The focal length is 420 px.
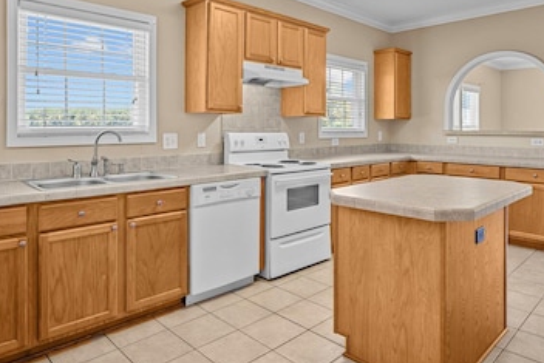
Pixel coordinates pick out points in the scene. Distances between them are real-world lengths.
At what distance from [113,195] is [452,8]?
448 cm

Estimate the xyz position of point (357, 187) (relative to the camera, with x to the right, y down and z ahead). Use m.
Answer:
(0.49, 0.02, 2.39)

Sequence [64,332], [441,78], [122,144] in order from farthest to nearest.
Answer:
[441,78] → [122,144] → [64,332]

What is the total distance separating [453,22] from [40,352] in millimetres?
5365

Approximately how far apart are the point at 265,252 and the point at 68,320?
1.47m

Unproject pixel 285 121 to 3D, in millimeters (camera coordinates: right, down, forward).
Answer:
(147, -666, 4442)

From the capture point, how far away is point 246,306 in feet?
10.1

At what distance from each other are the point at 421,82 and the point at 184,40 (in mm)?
3475

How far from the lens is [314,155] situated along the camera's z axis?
478 cm

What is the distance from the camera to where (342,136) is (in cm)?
517

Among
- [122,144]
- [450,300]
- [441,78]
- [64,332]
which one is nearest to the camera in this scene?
[450,300]

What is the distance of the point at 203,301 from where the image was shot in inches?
124

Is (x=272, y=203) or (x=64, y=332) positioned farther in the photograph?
(x=272, y=203)

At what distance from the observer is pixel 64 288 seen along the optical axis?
2461mm

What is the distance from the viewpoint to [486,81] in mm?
7949

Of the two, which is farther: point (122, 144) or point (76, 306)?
point (122, 144)

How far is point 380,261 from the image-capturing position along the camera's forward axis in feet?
7.06

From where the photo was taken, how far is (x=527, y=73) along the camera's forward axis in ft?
26.3

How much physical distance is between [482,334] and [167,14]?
10.2 ft

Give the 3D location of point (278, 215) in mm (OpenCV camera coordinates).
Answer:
(63, 258, 3448)

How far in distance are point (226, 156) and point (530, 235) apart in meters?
3.19

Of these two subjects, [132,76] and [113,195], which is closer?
[113,195]

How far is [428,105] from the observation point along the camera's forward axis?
546 centimetres
